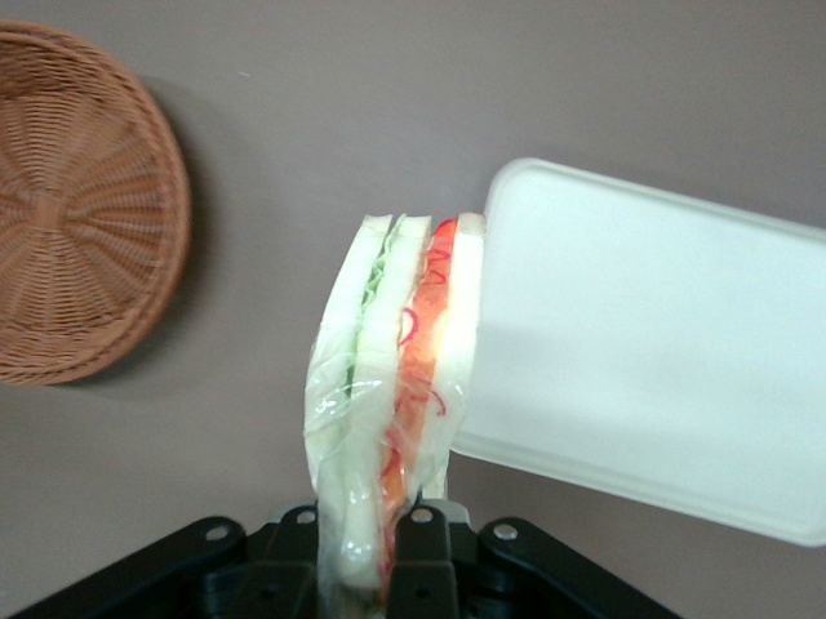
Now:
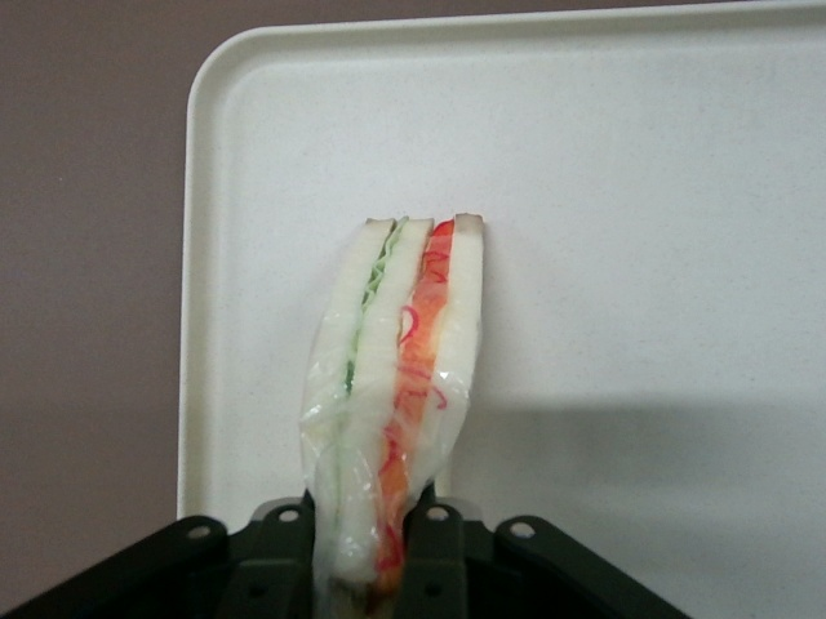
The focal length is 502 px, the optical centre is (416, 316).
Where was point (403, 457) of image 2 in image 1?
moved
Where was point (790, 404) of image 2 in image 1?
[723, 384]
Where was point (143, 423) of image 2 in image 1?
hidden
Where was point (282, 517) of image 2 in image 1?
on the gripper
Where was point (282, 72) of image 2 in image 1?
[540, 178]
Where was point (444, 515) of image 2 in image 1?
on the gripper
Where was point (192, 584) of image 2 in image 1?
on the gripper
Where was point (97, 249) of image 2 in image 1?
hidden
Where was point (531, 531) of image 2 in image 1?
on the gripper
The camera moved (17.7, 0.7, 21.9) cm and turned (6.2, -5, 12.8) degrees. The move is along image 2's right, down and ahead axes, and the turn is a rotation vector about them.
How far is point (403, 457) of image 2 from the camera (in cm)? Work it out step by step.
Match in image 1: it moved, so can't triangulate
Depth by eye ≈ 12.4 cm
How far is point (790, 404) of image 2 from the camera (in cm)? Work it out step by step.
Match in image 1: (723, 384)
Lens distortion: small
Without the rotation = (723, 384) rotated by (-6.2, 5, -12.8) degrees = (806, 365)
Parallax in y = 365 − 404 = -39 px
Pixels from centre = 365 − 316 = 49 px
Depth = (focal length × move down − pixels from centre × move ahead) ÷ parallax = (502 × 0.7 − 49 × 21.9) ÷ (-39) = (351.4 − 1073.1) ÷ (-39) = -721.7 ÷ (-39) = 18.5 cm
